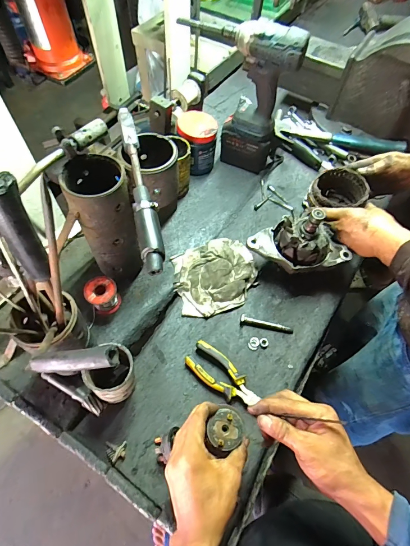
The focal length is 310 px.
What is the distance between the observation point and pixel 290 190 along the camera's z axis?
2.562ft

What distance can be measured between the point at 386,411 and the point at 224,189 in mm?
622

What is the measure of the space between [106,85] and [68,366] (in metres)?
1.225

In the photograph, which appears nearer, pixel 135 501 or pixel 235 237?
pixel 135 501

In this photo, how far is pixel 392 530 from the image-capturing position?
0.313 meters

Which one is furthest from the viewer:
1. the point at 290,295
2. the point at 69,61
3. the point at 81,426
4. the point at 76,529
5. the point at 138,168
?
the point at 76,529

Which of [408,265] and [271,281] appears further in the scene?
[271,281]

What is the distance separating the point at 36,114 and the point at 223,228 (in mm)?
2287

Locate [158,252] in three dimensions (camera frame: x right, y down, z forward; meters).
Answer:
(-0.056, -0.025, 0.380)

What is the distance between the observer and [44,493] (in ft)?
3.865

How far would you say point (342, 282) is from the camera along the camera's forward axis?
64.8 centimetres

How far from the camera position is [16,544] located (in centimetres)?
107.3

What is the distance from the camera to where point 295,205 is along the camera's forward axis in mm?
753

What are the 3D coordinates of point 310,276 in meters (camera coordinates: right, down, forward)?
(0.219, 0.006, 0.647)

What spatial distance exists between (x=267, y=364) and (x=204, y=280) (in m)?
0.196

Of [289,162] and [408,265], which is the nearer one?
[408,265]

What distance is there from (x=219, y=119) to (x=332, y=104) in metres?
0.309

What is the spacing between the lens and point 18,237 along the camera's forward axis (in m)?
0.296

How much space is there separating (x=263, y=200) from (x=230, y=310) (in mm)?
295

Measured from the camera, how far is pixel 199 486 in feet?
1.167

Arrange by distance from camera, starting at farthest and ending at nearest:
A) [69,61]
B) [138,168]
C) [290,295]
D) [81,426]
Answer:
[69,61] > [290,295] > [81,426] > [138,168]

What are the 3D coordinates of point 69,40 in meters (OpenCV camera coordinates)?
(-0.324, -0.559, 0.749)

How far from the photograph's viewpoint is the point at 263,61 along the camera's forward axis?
1.922 ft
